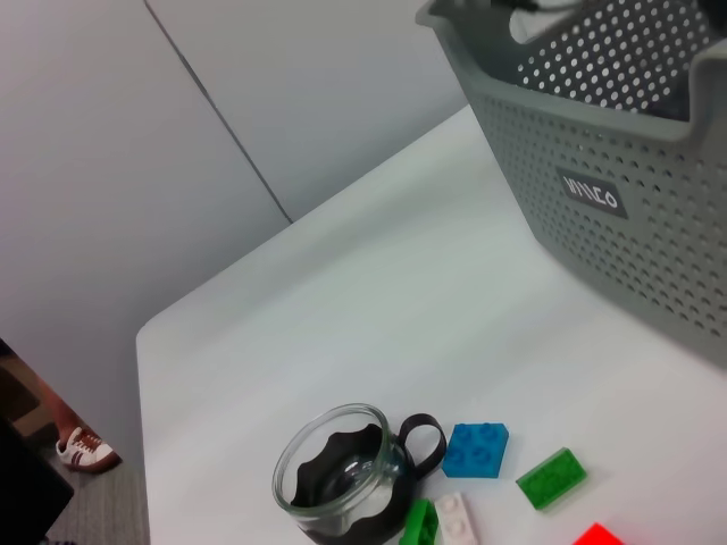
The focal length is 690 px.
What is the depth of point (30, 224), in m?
0.79
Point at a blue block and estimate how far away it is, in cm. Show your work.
Position in the image: (476, 450)
Opposite edges: (447, 449), (505, 451)
Size in the image = √((505 - 447)² + (451 - 449)²) = 58 px
Physical size ≈ 3.3 cm
Depth = focal length · physical size / size in the image = 690 · 3.3 / 58 = 39.3 cm
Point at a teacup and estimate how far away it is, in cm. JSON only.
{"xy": [347, 476], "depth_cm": 41.3}
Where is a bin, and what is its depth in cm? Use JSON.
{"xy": [590, 199], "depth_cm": 36.5}
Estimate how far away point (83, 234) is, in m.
0.81
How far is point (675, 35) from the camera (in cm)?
53.3
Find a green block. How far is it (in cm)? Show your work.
Position in the image: (553, 476)
Opposite edges: (527, 497), (578, 460)
Size in the image = √((578 - 527)² + (497 - 460)²) = 63 px
Physical size ≈ 3.2 cm
Depth = focal length · physical size / size in the image = 690 · 3.2 / 63 = 35.0 cm
